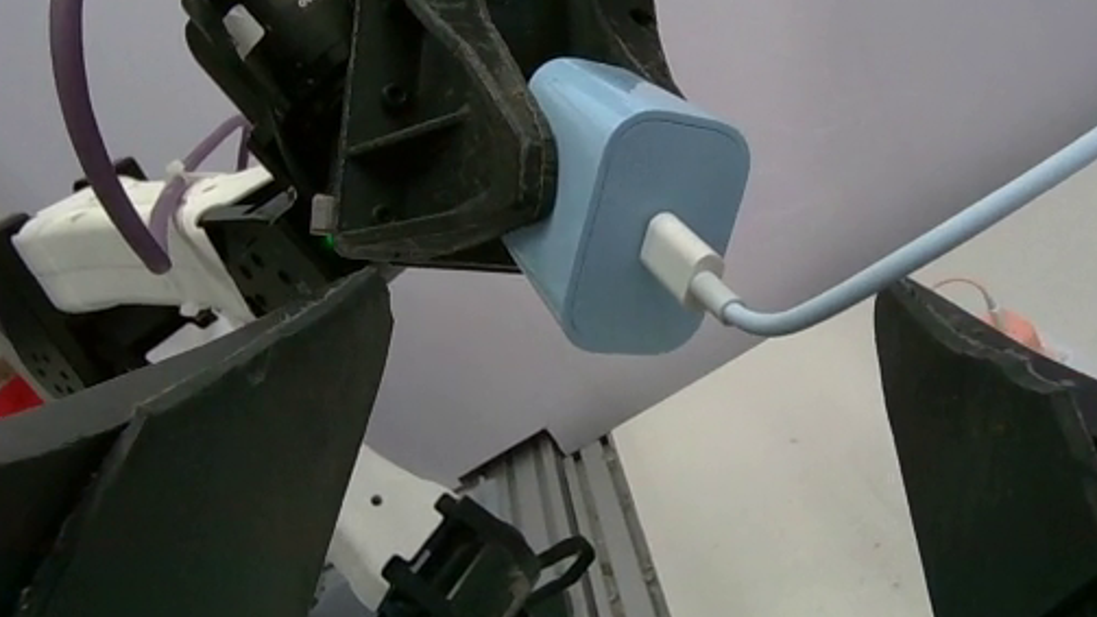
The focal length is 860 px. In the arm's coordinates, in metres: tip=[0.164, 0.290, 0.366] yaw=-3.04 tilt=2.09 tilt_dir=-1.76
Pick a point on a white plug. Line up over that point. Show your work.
White plug: at (688, 256)
Going straight down, the gripper lands at: (629, 297)
Gap right in the picture ≈ 0.015 m
Gap up in the picture ≈ -0.019 m, ignoring height (the point only appears above the landing spot because of the viewpoint)
Picture right, in the arm's axes = (cos(yaw), sin(yaw)) = (cos(-3.04), sin(-3.04)) = (-0.995, -0.101)
Picture up, in the arm's axes = (-sin(yaw), cos(yaw)) = (0.101, -0.995)
Move = gap right × picture right + gap up × picture up = 0.015 × (-0.995, -0.101) + (-0.019) × (0.101, -0.995) = (-0.017, 0.017) m
New position = tip + move = (0.164, 0.290) + (-0.017, 0.017) = (0.147, 0.307) m
Distance to move = √((-0.017)² + 0.017²) = 0.024 m
Lined up before moving (within 0.02 m)? 0.024 ≥ 0.02, so no
